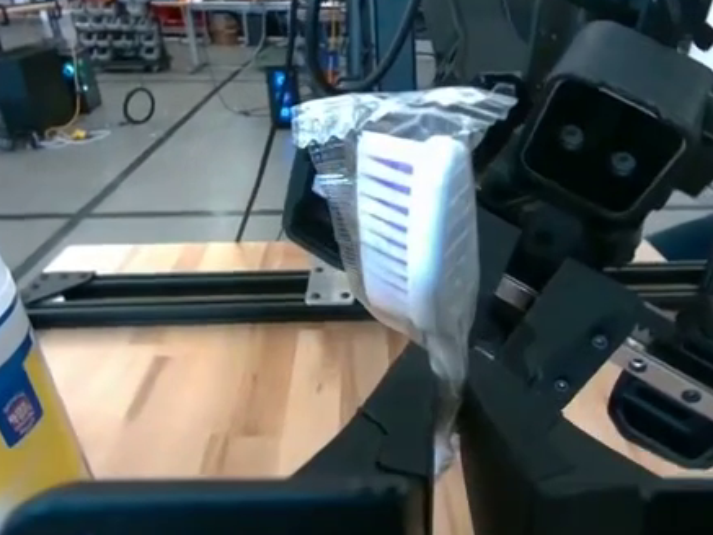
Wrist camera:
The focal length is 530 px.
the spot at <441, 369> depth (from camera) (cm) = 9.1
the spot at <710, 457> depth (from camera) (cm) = 17.5
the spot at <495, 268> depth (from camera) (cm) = 19.4
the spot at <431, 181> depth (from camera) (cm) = 8.5
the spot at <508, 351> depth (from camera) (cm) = 17.8
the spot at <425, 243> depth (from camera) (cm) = 8.7
